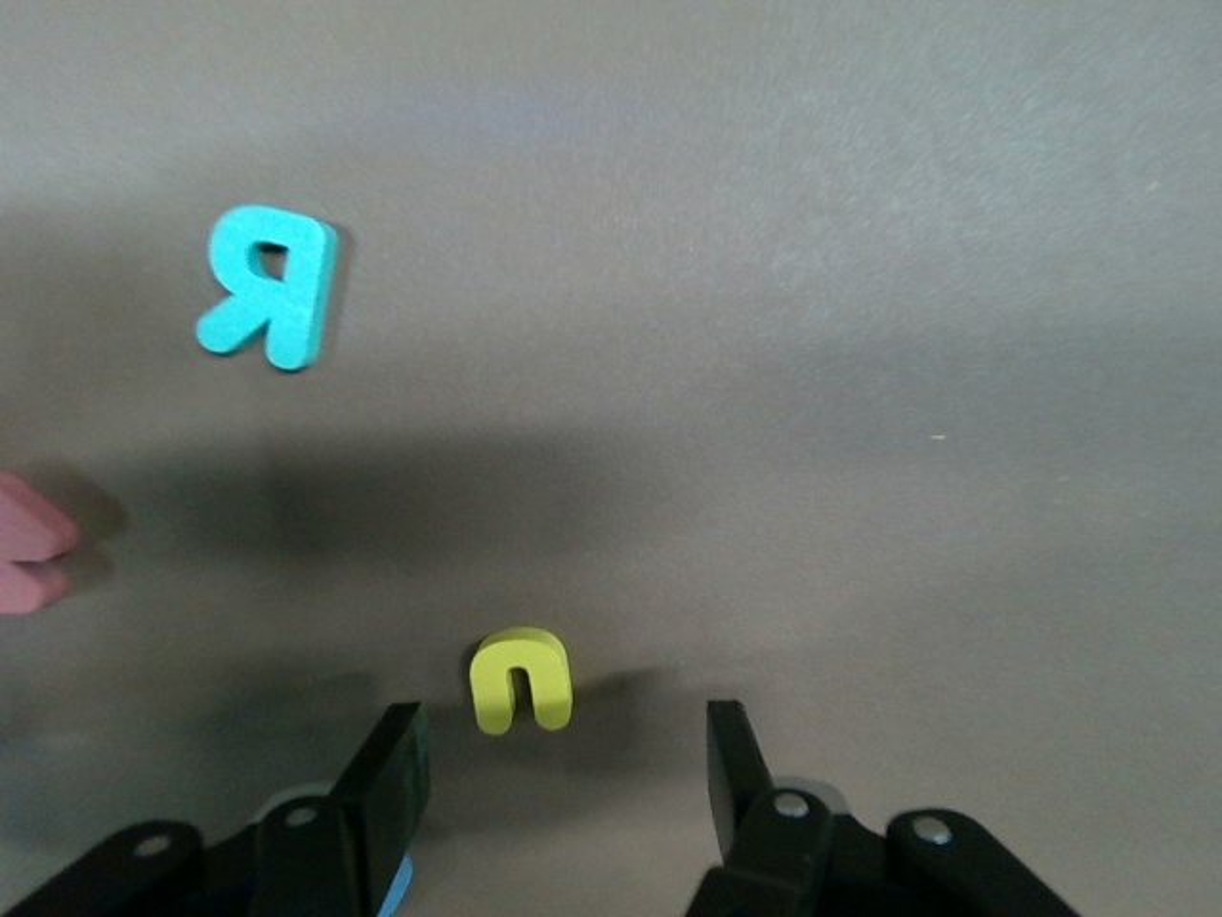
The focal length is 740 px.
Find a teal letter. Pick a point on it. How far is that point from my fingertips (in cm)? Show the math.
Where the fingertips would meet: pixel (566, 730), depth ≈ 16.4 cm
Teal letter: pixel (287, 306), depth ≈ 16.6 cm
Forward = object depth − fingertip depth = 16.6 − 16.4 = 0.2 cm
Right of the fingertips ≈ -6.3 cm
Down from the fingertips ≈ -9.5 cm
Distance = √(forward² + right² + down²) = √(0.2² + (-6.3)² + (-9.5)²) = 11.4 cm
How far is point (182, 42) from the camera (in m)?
0.16
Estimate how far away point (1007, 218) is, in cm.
16.5
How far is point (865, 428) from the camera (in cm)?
17.4
